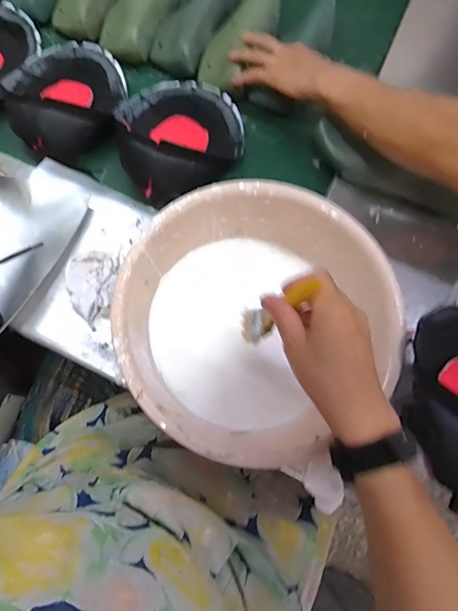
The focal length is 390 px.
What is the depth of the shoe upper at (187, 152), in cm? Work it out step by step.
Edge pixels: (121, 164), (239, 109)
Physical size ≈ 20.2 cm
Apparent size = √((239 − 121)² + (164 − 109)²) = 130 px
Distance = focal length × physical size ÷ apparent size = 390 × 20.2 ÷ 130 = 60.6 cm
